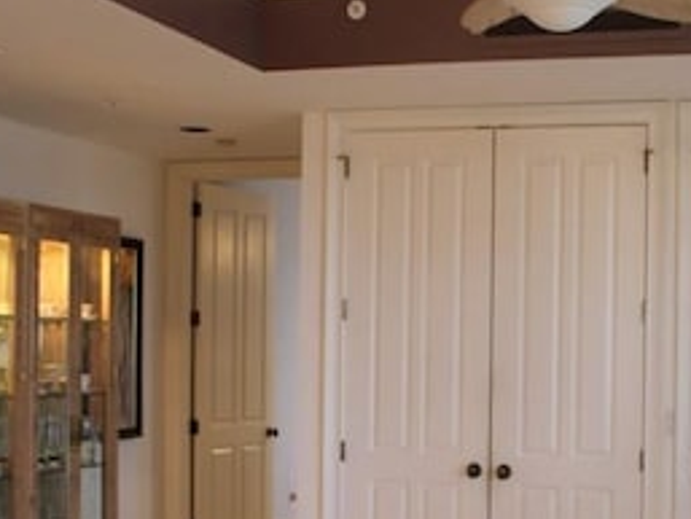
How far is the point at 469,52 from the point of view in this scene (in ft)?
15.0

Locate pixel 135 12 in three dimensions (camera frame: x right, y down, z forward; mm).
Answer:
(-632, -755, 4070)

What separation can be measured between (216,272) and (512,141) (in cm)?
248

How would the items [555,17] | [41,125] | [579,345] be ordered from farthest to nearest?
[41,125], [579,345], [555,17]

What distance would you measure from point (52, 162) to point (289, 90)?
5.45ft

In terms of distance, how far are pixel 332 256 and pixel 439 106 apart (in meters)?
0.81

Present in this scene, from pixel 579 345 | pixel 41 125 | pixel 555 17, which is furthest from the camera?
pixel 41 125

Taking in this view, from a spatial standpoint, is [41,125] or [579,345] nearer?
[579,345]

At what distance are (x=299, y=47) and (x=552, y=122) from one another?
116 centimetres

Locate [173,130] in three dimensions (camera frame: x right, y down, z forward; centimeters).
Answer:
(-80, -60, 619)

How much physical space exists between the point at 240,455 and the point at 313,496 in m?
1.93

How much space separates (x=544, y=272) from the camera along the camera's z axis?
5.26 metres

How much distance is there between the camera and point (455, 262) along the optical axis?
5.41 m

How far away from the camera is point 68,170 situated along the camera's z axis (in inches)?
252

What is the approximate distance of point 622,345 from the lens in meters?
5.13

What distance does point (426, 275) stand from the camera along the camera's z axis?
17.9ft

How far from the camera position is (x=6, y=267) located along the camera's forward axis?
552 cm

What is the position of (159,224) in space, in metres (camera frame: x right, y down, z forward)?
(-1.00, -0.18, 7.13)

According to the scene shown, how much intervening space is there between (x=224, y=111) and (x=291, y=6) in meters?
0.95

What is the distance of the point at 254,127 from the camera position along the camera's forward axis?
6.07m

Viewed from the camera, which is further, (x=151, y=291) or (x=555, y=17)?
(x=151, y=291)

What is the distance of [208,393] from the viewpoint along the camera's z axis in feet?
23.5
